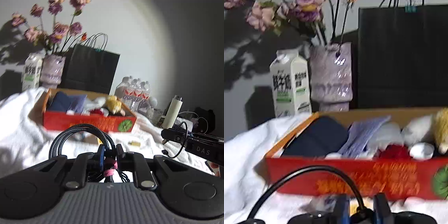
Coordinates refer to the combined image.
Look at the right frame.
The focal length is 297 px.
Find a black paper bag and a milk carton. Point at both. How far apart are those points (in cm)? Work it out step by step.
Black paper bag: pixel (410, 54), depth ≈ 66.5 cm
Milk carton: pixel (288, 87), depth ≈ 73.0 cm
Offset in the image plane ≈ 30.4 cm
Depth offset = 73.0 - 66.5 = 6.5 cm
Distance = √(offset in the image plane² + depth offset²) = √(30.4² + 6.5²) = 31.1 cm
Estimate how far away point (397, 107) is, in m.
0.70
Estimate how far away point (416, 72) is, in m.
0.67
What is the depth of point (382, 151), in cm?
48.4
